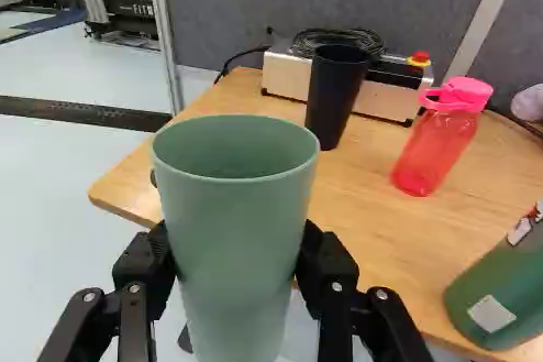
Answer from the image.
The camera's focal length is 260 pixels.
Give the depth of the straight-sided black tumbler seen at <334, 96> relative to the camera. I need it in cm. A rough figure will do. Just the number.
42
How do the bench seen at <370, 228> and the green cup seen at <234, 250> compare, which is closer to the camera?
green cup
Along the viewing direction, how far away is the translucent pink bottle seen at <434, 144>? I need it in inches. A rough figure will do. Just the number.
14
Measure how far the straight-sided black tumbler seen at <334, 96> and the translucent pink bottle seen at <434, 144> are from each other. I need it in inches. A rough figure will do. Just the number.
6
